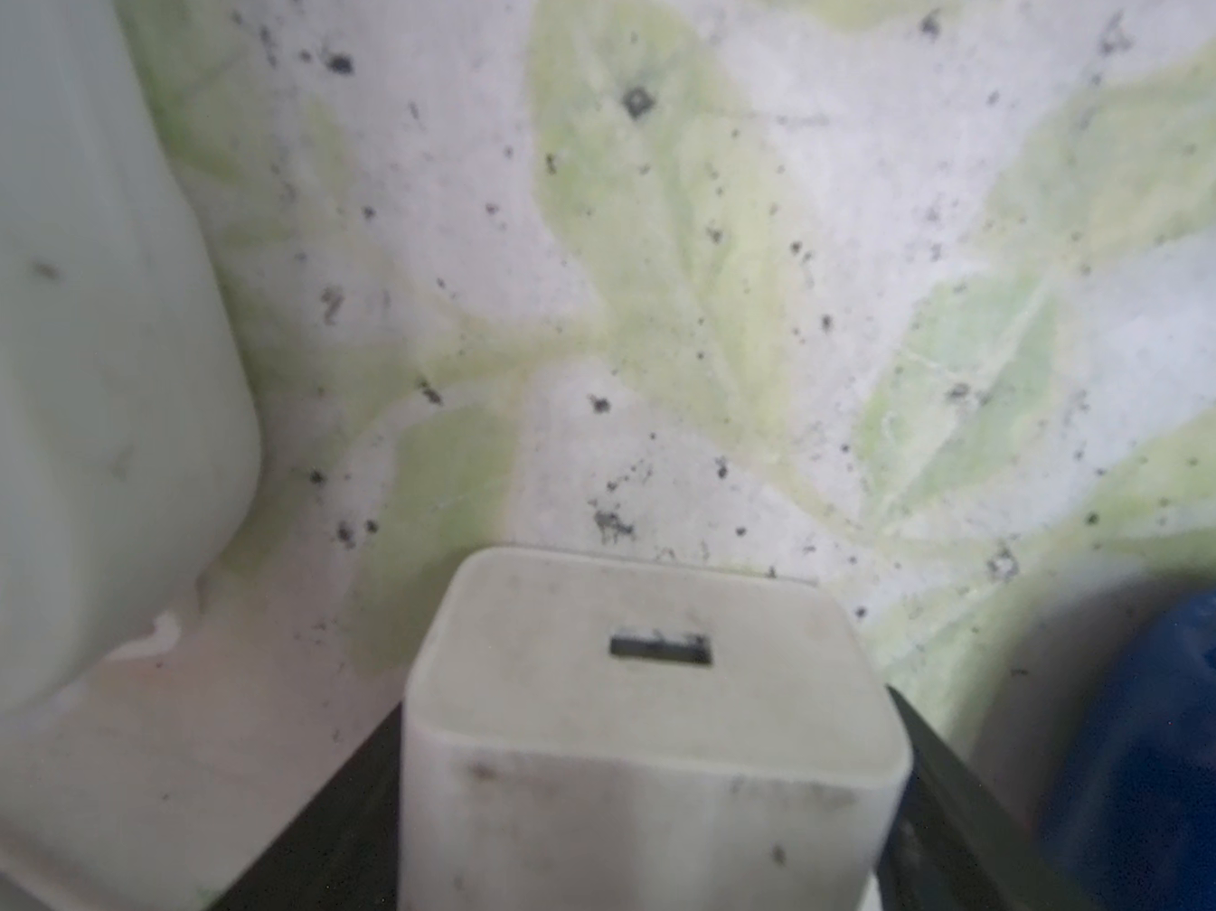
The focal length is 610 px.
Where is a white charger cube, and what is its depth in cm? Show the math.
Pixel: (655, 768)
Edge pixels: (403, 744), (910, 757)
Size in pixels = √((910 - 403)² + (757 - 744)²) = 507 px
Real size ≈ 5.4 cm
Depth = focal length × real size / size in pixels = 610 × 5.4 / 507 = 6.5 cm
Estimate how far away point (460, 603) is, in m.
0.076
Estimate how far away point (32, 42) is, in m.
0.054
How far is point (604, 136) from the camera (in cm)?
7.5
